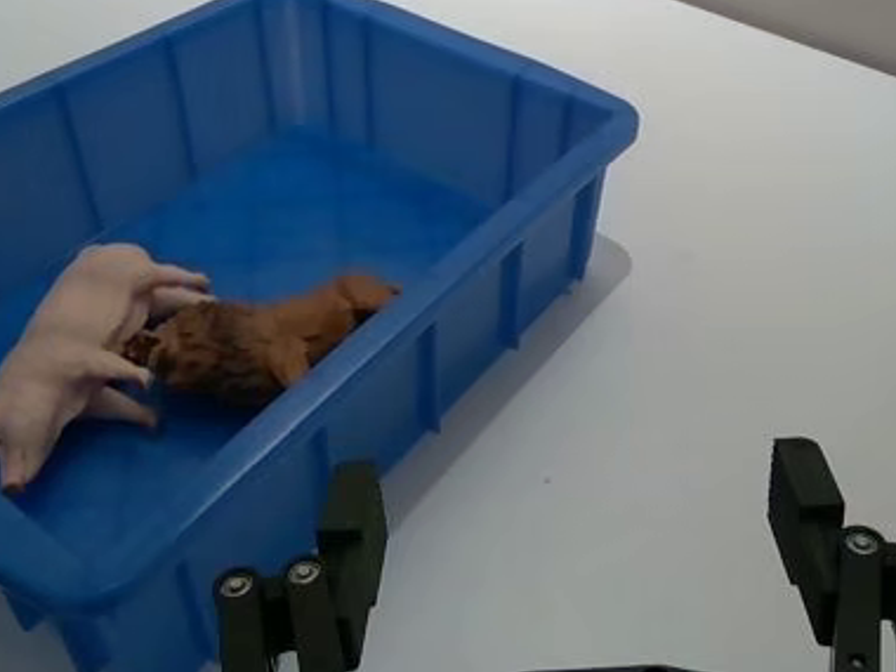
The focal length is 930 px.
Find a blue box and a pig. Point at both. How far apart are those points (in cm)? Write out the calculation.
Blue box: pixel (295, 133), depth ≈ 42.5 cm
Pig: pixel (53, 378), depth ≈ 27.4 cm
Gap in the image plane ≈ 9.5 cm
Depth gap = 42.5 − 27.4 = 15.1 cm
Total distance = √(gap in the image plane² + depth gap²) = √(9.5² + 15.1²) = 17.8 cm
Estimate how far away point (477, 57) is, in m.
0.365
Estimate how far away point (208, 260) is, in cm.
36.0
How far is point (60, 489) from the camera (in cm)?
27.9
